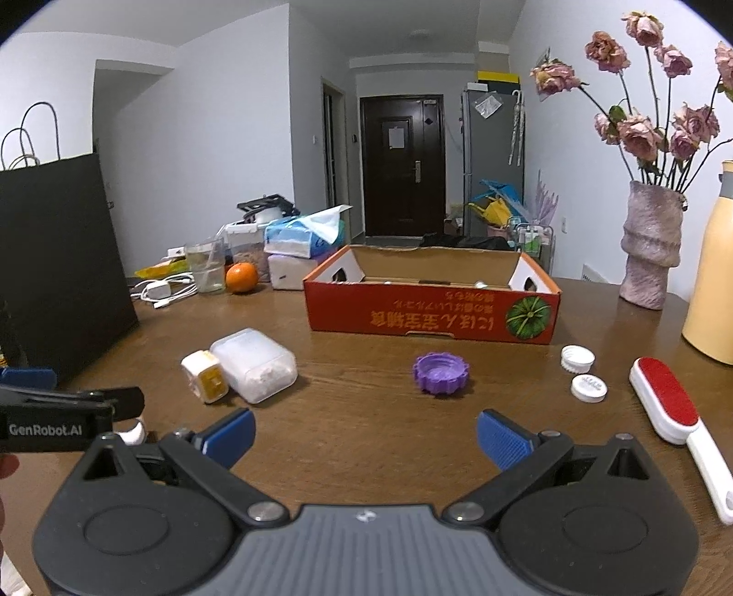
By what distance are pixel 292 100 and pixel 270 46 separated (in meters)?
0.61

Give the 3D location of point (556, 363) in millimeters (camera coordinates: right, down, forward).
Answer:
(224, 38, 362)

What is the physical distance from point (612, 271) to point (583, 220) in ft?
1.44

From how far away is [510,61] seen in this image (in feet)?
8.17

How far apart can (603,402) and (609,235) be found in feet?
3.97

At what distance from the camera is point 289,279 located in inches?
24.09

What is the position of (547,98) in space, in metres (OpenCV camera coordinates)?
(1.204, -1.560, 1.656)

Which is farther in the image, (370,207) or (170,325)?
(370,207)

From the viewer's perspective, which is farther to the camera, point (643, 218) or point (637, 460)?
point (643, 218)

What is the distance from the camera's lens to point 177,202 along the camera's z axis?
9.539 feet

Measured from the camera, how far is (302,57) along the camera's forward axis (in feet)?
7.80

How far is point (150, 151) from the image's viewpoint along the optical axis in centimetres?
270.9

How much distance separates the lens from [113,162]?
2822 millimetres

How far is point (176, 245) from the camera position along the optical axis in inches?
122.83

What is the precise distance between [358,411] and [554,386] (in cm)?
20.9

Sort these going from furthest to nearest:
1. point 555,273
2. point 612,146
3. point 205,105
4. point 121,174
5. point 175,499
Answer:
1. point 121,174
2. point 205,105
3. point 555,273
4. point 612,146
5. point 175,499

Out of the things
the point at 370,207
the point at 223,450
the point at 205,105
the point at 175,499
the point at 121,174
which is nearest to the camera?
the point at 175,499

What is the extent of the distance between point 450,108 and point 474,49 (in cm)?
97.9

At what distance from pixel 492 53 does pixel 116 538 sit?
13.679ft

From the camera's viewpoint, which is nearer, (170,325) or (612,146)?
(170,325)

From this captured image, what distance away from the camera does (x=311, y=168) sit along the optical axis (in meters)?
3.01

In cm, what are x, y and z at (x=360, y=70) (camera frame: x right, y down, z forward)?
(-10.6, -367.3, 378.7)

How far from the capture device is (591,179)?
1236 mm
